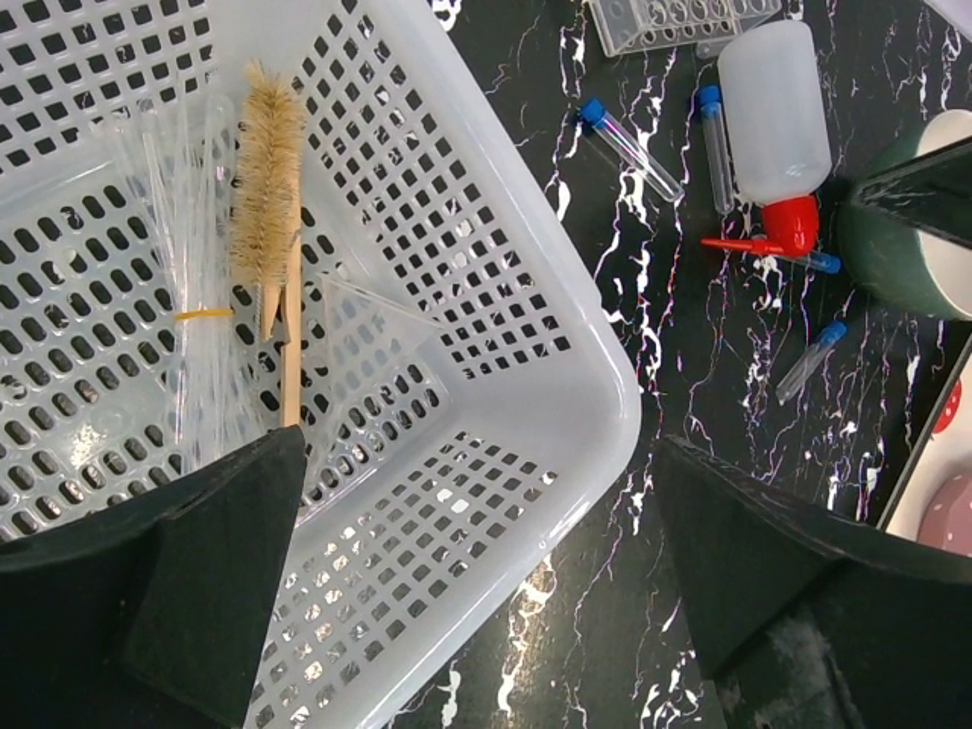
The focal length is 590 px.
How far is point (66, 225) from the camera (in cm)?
24.8
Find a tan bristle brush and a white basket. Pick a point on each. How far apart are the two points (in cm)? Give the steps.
Tan bristle brush: at (265, 254), depth ~ 26.6 cm
White basket: at (518, 395), depth ~ 28.4 cm
Difference across the image ~ 13.2 cm
Depth difference = 28.4 - 26.6 = 1.8 cm
Total distance = sqrt(difference across the image**2 + depth difference**2) = sqrt(13.2**2 + 1.8**2) = 13.3 cm
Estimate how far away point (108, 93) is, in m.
0.233
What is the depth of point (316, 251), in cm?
29.4
